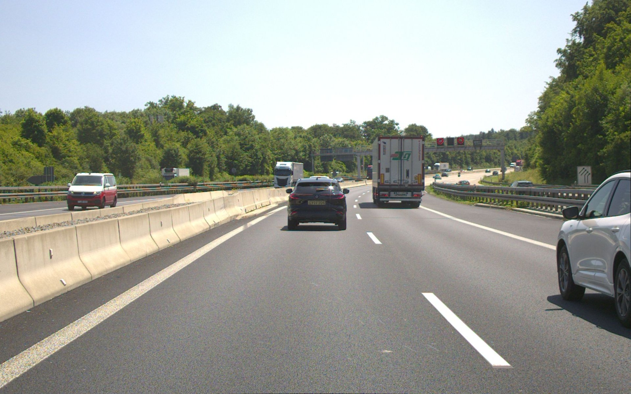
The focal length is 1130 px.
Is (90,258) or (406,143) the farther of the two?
(406,143)

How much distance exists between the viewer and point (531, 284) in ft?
54.8

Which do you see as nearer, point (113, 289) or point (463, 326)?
point (463, 326)

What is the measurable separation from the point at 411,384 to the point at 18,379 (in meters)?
3.00

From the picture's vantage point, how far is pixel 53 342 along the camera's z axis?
10543 mm

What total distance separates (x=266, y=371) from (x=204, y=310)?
4267 millimetres

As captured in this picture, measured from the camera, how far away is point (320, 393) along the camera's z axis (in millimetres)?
8114

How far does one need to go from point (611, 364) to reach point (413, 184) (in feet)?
170

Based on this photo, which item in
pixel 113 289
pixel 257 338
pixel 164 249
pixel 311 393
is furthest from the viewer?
pixel 164 249

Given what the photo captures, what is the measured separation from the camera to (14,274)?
12.8m

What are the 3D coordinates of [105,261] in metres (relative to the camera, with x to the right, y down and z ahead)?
(-3.27, 1.07, 17.74)

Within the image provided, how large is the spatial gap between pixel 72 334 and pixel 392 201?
53052mm

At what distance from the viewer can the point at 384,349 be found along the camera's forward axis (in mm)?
10306

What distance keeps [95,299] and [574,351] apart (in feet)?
21.5

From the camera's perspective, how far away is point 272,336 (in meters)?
11.0

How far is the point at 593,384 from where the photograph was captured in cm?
859

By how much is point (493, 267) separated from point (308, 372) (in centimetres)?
1125

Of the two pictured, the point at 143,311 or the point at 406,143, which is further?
the point at 406,143

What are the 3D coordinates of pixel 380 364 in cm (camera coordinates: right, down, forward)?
(56, 143, 946)

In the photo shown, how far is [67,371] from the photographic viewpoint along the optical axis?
8.88 meters

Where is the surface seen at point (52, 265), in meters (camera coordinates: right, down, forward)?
(-3.39, 0.94, 14.60)

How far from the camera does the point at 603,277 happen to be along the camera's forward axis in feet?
41.9

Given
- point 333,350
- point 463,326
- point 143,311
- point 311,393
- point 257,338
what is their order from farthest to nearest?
point 143,311, point 463,326, point 257,338, point 333,350, point 311,393
